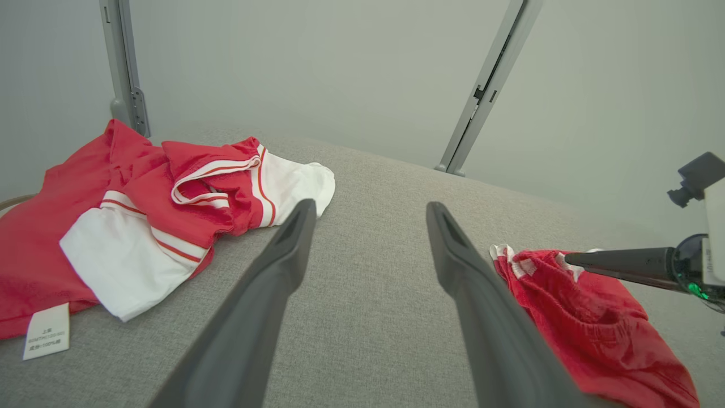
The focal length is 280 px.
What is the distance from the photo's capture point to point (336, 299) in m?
0.25

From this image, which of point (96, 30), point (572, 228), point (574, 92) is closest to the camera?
point (572, 228)

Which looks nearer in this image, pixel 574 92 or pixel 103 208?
pixel 103 208

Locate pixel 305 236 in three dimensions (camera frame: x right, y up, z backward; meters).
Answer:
(-0.018, -0.014, -0.090)

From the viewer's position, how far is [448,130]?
33.30 inches

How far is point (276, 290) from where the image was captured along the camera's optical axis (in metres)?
0.07

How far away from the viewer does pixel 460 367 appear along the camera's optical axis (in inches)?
9.01

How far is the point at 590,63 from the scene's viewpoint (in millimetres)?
717

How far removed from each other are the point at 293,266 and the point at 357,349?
17.6 centimetres

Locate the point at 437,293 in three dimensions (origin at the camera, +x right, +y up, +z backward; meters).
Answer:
(0.077, -0.100, -0.279)

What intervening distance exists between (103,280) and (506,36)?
2.975 feet

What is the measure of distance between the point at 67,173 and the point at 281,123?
1.937ft

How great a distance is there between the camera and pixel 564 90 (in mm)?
760

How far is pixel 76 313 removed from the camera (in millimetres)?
190

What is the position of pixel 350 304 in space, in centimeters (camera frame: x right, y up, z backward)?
(-0.9, -9.9, -25.0)

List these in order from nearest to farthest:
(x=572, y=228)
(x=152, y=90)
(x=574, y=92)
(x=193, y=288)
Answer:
(x=193, y=288)
(x=572, y=228)
(x=574, y=92)
(x=152, y=90)

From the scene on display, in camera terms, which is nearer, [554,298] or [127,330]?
[127,330]

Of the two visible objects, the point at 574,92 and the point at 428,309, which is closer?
the point at 428,309

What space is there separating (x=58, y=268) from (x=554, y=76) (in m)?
1.01

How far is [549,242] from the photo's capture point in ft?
1.32

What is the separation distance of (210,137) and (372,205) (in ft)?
0.93

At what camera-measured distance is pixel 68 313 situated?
7.22 inches

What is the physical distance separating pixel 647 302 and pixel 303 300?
450mm
